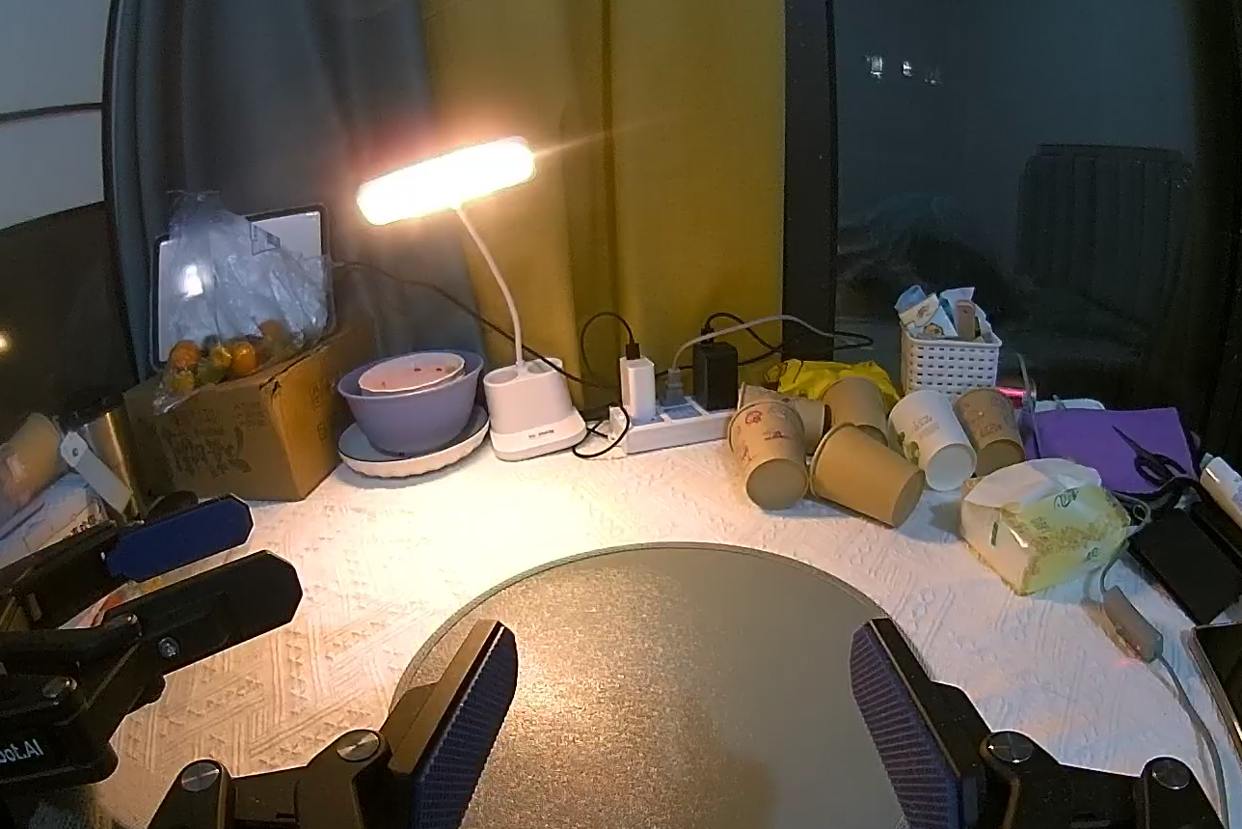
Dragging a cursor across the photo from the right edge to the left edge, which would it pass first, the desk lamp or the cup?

the cup

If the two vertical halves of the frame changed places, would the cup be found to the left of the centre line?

yes

